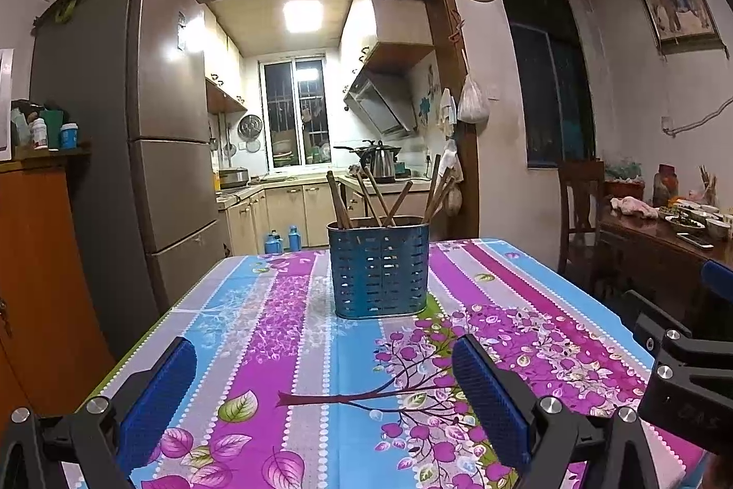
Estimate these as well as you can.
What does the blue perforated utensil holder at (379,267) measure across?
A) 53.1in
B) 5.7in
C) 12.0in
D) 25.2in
B
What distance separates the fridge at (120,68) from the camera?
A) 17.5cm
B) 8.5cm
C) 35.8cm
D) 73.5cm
D
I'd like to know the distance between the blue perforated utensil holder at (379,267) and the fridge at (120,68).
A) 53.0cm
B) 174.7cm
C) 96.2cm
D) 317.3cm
C
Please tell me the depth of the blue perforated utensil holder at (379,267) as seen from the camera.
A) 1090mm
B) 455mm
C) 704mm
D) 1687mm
B
